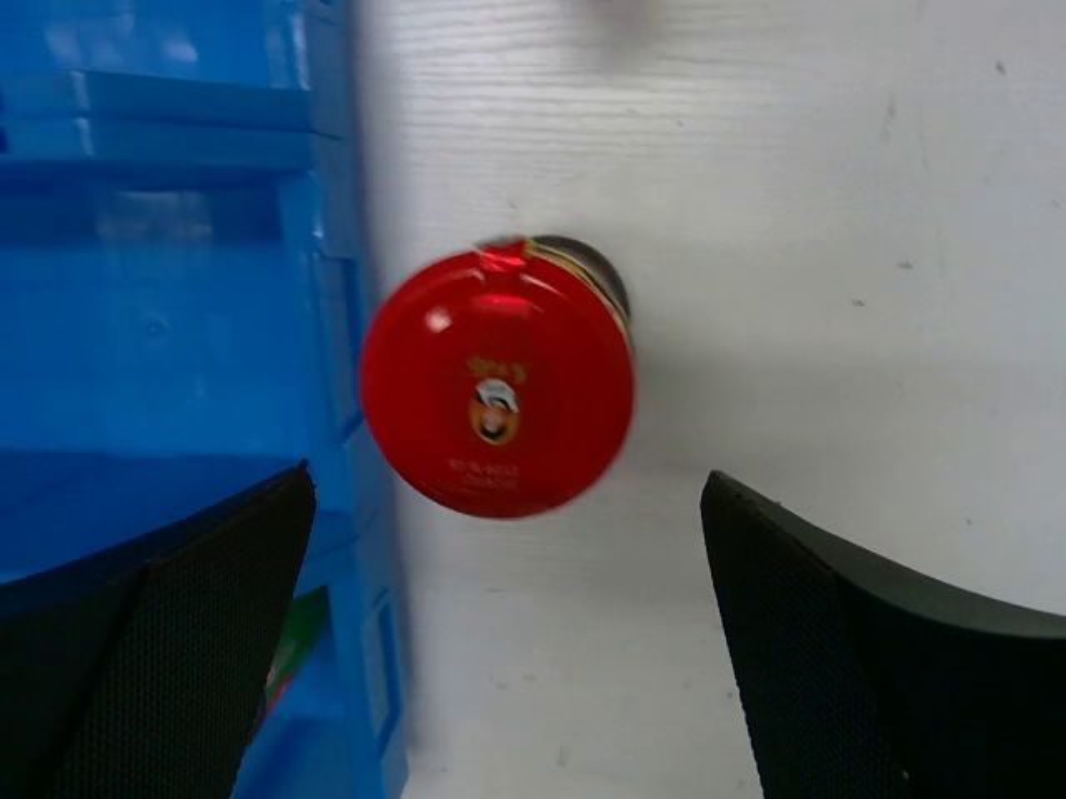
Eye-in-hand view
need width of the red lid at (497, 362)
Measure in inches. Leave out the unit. 2.6
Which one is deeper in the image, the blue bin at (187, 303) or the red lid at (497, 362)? blue bin
